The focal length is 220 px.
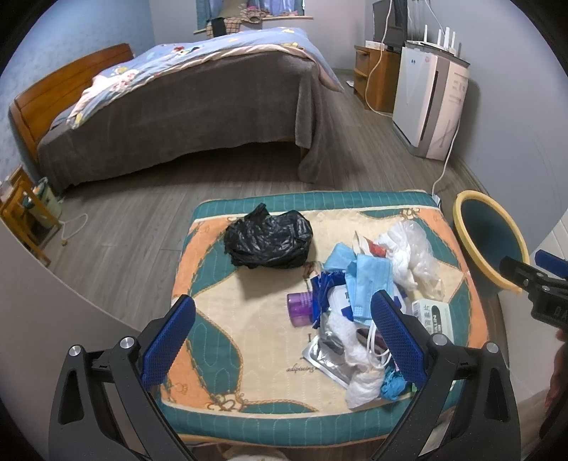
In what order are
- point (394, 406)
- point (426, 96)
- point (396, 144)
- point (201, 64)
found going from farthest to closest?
point (396, 144), point (426, 96), point (201, 64), point (394, 406)

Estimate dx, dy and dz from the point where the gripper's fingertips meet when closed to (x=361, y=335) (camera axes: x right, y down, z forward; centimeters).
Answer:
(8.8, 8.0, 8.8)

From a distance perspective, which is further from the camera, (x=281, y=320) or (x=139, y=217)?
(x=139, y=217)

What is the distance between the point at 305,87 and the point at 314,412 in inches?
30.89

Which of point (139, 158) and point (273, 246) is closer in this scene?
point (273, 246)

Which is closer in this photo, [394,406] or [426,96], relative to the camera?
[394,406]

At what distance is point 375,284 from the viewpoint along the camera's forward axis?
233 mm

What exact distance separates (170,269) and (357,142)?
1.037m

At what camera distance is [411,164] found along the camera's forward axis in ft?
2.987

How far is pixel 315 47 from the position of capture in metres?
0.595

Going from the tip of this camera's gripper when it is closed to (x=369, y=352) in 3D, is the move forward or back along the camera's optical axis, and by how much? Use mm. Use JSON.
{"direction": "forward", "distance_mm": 77}

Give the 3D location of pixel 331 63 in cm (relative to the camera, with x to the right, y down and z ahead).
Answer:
(66.2, -242.8, 235.6)

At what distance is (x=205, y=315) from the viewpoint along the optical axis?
0.961 ft

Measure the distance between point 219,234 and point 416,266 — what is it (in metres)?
0.336

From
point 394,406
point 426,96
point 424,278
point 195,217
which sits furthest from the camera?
point 426,96

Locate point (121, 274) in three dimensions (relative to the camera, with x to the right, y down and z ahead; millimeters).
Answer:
(-582, 143, 611)

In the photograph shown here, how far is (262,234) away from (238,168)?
2.160 ft

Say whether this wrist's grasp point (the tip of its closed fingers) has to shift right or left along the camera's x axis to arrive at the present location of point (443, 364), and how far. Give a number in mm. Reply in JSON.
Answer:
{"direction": "right", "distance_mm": 53}

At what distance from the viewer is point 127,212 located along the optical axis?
805 mm

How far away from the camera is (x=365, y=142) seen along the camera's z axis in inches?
40.86

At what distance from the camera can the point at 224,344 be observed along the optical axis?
0.267m

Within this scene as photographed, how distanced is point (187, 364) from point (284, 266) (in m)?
0.208

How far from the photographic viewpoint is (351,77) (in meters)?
2.139

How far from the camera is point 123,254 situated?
0.662m

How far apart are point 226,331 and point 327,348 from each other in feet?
0.461

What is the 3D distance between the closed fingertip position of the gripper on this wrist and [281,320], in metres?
0.180

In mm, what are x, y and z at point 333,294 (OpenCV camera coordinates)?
(60, 74, 256)
